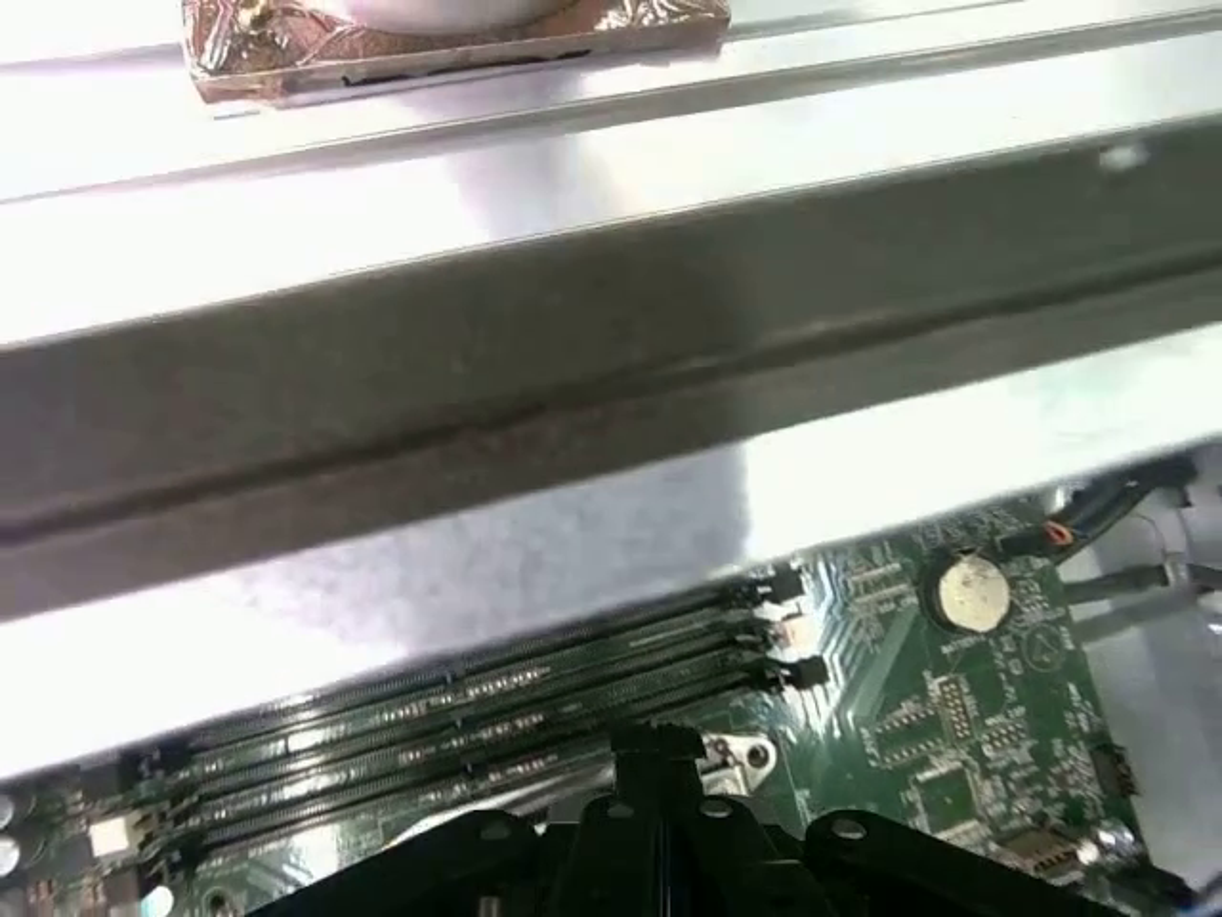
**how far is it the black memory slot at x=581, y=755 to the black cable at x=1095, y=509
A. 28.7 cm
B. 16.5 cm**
B. 16.5 cm

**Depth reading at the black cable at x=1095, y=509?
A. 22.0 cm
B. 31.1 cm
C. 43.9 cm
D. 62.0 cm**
A. 22.0 cm

